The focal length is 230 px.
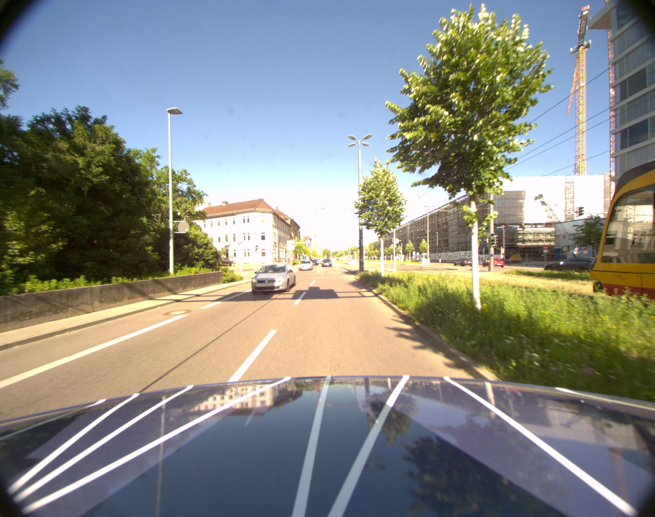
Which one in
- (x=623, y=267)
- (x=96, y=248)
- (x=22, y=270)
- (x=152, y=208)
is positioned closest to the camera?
(x=623, y=267)

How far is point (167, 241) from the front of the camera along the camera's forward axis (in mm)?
13179

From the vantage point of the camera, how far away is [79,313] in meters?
6.65

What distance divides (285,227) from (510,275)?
5688cm

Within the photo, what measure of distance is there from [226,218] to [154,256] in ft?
154

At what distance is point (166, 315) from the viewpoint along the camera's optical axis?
24.9 feet

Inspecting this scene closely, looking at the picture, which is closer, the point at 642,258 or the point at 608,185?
the point at 642,258

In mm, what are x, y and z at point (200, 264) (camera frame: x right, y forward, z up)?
(-7859, 14129, -204)

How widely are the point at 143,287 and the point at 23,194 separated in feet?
13.3

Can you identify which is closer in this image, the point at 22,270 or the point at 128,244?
the point at 22,270

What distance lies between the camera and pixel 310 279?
19.1 meters

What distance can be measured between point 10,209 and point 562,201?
86714 mm

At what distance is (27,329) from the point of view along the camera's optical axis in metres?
5.51

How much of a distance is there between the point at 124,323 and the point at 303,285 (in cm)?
911

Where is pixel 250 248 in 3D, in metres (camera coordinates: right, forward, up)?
(-17.12, 50.51, 2.82)

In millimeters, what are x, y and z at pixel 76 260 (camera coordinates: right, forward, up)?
(-9687, 8823, 15)

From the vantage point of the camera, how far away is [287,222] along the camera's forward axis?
66.3 metres

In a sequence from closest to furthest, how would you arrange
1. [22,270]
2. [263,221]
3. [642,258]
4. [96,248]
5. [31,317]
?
[642,258]
[31,317]
[22,270]
[96,248]
[263,221]

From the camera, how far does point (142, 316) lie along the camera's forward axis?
24.8 ft

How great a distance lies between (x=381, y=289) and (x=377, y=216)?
8063 mm

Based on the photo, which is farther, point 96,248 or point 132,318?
point 96,248

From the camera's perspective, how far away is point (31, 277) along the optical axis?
6.64 m

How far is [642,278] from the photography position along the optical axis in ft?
15.2
